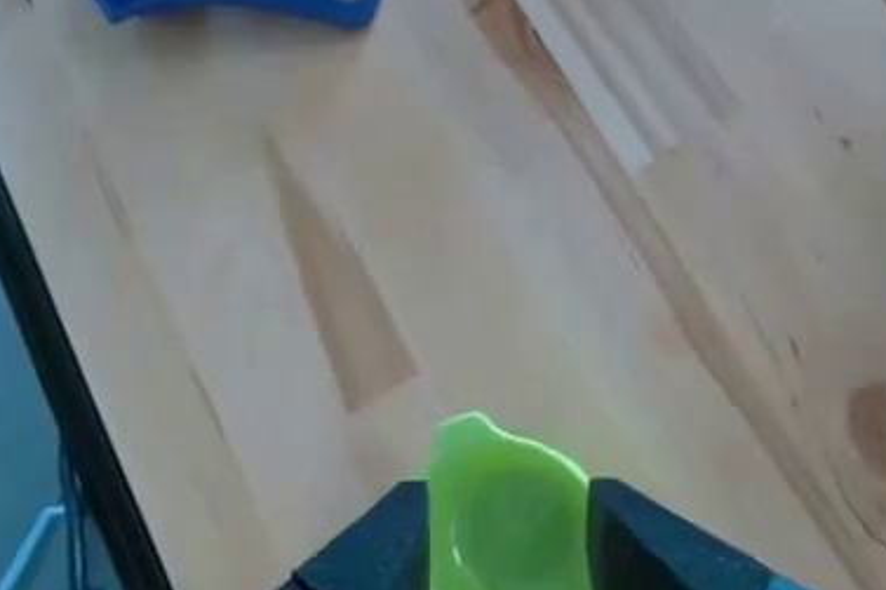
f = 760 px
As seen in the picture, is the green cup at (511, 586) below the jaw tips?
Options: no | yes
yes
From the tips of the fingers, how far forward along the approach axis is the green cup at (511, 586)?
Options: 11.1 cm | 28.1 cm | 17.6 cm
11.1 cm
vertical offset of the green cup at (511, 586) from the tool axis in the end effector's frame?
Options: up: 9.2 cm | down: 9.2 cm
down: 9.2 cm
